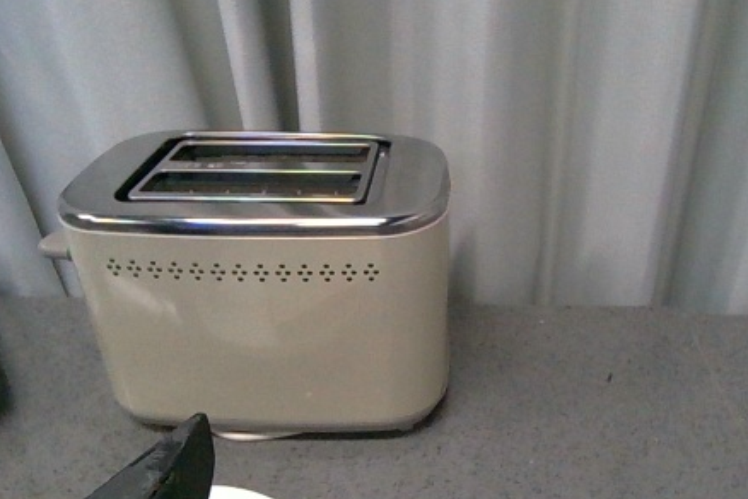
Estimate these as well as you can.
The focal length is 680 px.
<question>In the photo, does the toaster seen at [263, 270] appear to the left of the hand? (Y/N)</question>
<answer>Y.</answer>
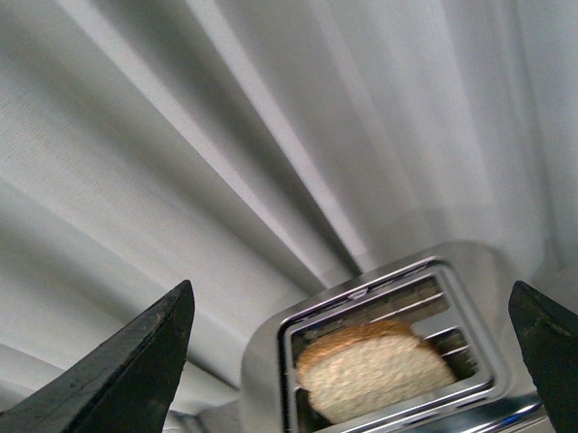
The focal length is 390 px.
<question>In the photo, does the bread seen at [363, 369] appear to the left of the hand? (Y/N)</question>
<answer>N.</answer>
